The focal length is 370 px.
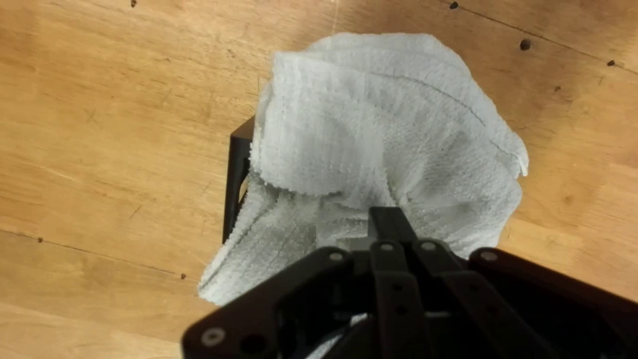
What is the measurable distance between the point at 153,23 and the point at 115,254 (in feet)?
0.700

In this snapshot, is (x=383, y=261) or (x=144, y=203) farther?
(x=144, y=203)

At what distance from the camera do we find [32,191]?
0.329 metres

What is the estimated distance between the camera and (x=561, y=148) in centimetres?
33.3

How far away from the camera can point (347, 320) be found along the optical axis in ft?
0.410

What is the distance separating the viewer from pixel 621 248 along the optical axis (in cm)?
36.4

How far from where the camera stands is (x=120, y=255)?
34.9 cm

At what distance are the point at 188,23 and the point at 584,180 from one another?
0.378m

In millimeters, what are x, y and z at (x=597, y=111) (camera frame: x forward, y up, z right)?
(324, 62, 245)

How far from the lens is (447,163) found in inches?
6.64

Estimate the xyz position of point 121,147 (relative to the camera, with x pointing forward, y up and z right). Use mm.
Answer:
(320, 30, -174)

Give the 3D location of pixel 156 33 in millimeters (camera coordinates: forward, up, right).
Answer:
(295, 120, -132)

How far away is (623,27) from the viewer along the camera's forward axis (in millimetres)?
304

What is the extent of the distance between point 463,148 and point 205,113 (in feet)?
0.738

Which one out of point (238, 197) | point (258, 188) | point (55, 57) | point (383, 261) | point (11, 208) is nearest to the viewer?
point (383, 261)

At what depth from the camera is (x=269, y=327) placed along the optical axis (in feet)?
0.297

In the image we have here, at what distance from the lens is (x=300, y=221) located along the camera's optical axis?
17.9cm

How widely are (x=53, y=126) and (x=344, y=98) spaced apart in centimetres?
28.3

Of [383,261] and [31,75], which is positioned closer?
[383,261]

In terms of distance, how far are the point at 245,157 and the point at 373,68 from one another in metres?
0.077

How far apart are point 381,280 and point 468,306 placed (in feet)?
0.074

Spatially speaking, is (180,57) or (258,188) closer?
(258,188)

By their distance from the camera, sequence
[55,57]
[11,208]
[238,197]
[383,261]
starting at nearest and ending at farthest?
[383,261], [238,197], [55,57], [11,208]
